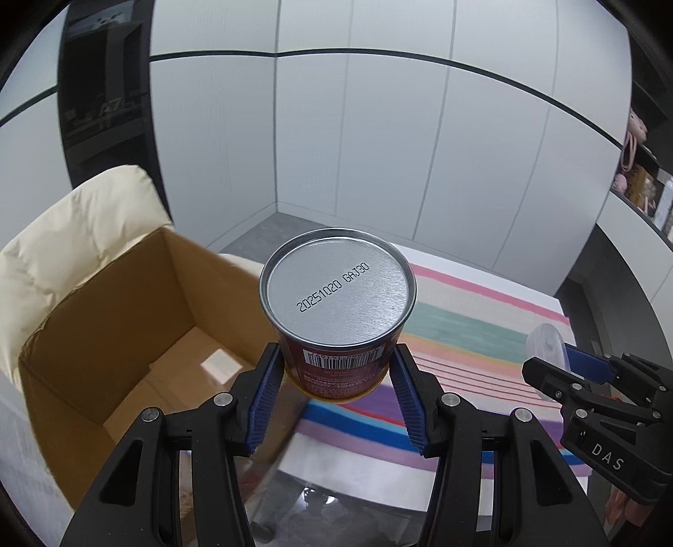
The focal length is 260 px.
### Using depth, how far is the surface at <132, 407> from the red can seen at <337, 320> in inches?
17.6

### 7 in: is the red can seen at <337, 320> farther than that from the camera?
No.

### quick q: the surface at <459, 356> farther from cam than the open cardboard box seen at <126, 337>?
Yes.

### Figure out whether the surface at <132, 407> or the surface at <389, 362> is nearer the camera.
surface at <389, 362>

